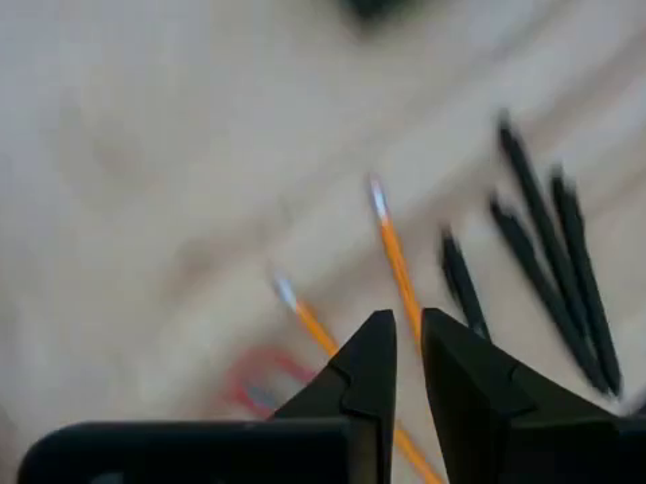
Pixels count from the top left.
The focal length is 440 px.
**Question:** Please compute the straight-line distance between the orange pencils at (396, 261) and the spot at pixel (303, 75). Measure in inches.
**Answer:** 4.7in

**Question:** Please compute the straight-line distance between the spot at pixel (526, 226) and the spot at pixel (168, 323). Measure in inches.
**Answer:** 8.5in

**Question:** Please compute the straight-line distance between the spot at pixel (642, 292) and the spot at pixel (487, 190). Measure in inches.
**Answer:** 4.7in

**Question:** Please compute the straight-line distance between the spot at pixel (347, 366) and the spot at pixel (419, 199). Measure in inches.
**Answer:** 7.6in

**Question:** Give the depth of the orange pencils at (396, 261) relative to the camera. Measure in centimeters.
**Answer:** 25.2cm

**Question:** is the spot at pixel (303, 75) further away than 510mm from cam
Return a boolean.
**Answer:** false

